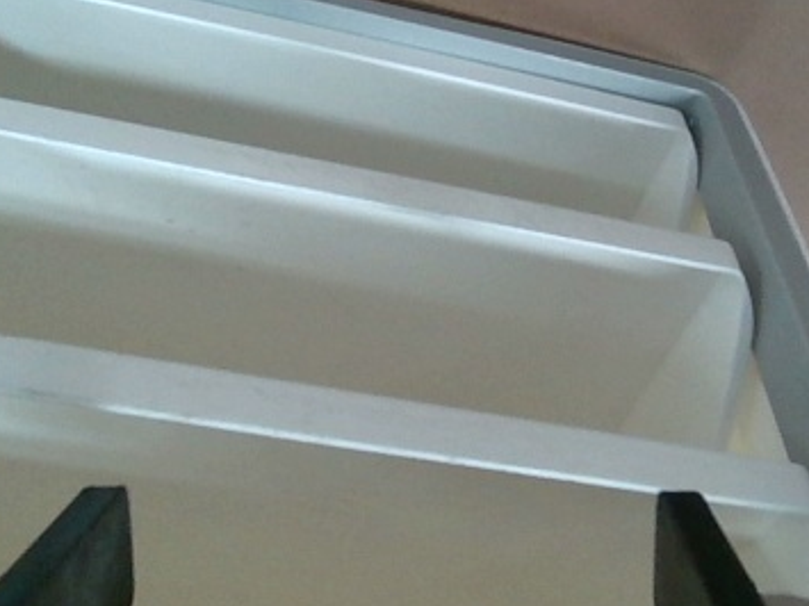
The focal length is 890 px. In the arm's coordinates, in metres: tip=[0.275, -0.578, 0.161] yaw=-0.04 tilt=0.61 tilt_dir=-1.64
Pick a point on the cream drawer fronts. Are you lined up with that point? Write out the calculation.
Cream drawer fronts: at (242, 240)
Going straight down, the gripper lands at: (399, 485)
Gap right in the picture ≈ -0.043 m
Gap up in the picture ≈ 0.003 m
Picture right, in the arm's axes = (cos(yaw), sin(yaw)) = (cos(-0.04), sin(-0.04)) = (0.999, -0.040)
Picture up, in the arm's axes = (-sin(yaw), cos(yaw)) = (0.040, 0.999)
Move = gap right × picture right + gap up × picture up = -0.043 × (0.999, -0.040) + 0.003 × (0.040, 0.999) = (-0.043, 0.005) m
Goal = tip + move = (0.275, -0.578) + (-0.043, 0.005) = (0.232, -0.573) m
Length of the move = √((-0.043)² + 0.005²) = 0.043 m
Lined up (within 0.02 m)? 0.043 ≥ 0.02, so no
